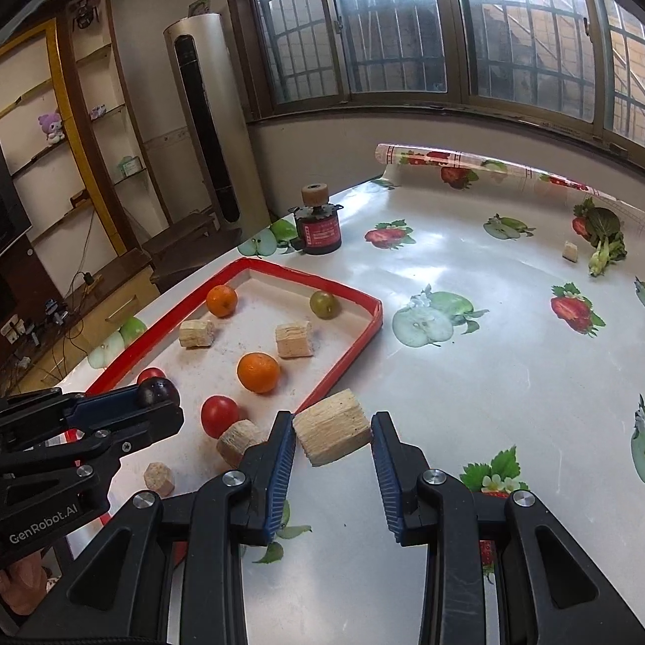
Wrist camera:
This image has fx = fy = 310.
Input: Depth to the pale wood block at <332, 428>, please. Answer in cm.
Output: 10.8 centimeters.
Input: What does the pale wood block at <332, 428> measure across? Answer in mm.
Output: 25 millimeters.
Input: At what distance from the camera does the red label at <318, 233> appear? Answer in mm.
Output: 375 millimeters.
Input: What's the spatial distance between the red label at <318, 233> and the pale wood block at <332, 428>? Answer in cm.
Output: 31.7 centimeters.
